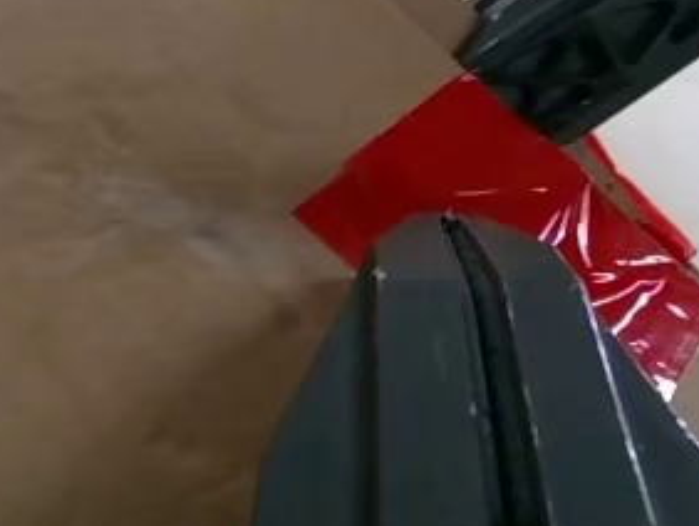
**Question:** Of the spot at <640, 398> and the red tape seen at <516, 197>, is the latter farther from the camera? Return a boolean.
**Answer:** true

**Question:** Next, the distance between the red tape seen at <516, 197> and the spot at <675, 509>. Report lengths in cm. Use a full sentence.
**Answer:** As the crow flies, the red tape seen at <516, 197> to the spot at <675, 509> is 6.6 centimetres.

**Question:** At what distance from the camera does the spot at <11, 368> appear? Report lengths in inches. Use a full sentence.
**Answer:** The estimated depth of the spot at <11, 368> from the camera is 3.5 inches.

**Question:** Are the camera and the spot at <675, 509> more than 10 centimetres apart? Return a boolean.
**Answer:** false

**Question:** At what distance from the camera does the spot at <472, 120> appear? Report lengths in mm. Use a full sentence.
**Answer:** In this image, the depth of the spot at <472, 120> is roughly 128 millimetres.

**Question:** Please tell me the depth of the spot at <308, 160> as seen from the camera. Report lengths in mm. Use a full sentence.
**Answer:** Relative to the camera, the spot at <308, 160> sits at a depth of 118 millimetres.

